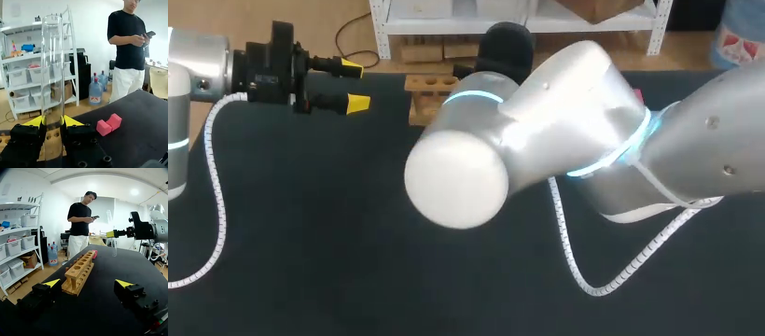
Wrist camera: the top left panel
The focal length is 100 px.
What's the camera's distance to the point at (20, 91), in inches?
55.9in
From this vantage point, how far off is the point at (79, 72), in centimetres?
178.9cm
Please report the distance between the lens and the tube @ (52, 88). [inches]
3.5in
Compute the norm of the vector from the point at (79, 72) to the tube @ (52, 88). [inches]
67.4in
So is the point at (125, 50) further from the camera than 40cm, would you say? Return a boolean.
true
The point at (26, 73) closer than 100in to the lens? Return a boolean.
true
